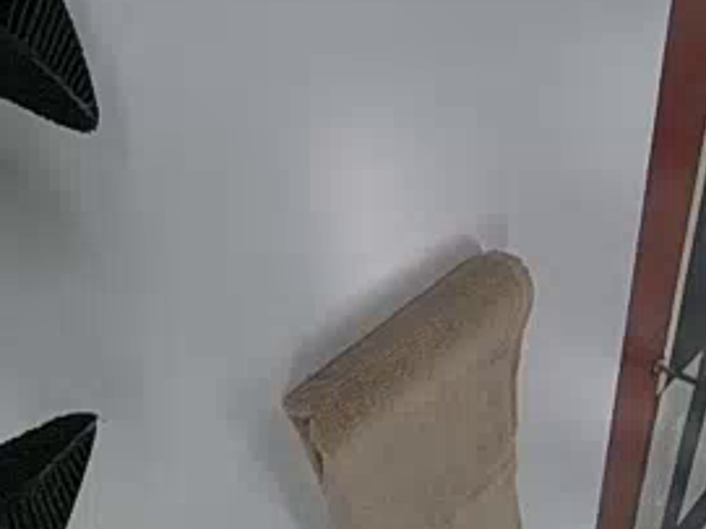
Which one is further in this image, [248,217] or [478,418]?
[478,418]

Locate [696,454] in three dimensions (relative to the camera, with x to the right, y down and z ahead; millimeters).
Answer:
(2741, 1522, 4616)

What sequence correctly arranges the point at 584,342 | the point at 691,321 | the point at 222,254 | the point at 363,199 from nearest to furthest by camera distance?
the point at 222,254 < the point at 363,199 < the point at 584,342 < the point at 691,321

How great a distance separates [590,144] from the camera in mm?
421

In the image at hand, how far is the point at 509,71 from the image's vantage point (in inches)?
13.25

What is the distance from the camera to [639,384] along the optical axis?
325.0 cm

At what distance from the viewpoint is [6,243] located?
0.607 ft

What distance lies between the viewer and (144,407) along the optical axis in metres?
0.24

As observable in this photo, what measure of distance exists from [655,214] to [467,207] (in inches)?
106.90

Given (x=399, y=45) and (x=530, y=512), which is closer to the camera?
(x=399, y=45)

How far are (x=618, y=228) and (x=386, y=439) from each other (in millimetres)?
298

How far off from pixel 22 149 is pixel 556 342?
1.415ft

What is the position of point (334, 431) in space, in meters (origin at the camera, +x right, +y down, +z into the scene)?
(-0.010, 0.087, 0.294)

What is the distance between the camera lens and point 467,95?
31.9 cm

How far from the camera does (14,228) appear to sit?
185mm

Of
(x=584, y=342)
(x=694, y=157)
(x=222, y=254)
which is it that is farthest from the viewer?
(x=694, y=157)

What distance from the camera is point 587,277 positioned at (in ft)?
1.60

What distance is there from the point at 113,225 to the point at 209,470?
0.14 metres

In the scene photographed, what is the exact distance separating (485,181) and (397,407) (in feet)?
0.48

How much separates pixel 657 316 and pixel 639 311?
26.6cm

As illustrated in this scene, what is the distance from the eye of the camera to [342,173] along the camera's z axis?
10.79 inches

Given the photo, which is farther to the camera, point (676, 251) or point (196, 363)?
point (676, 251)

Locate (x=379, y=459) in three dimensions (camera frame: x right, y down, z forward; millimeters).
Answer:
(15, 115, 331)
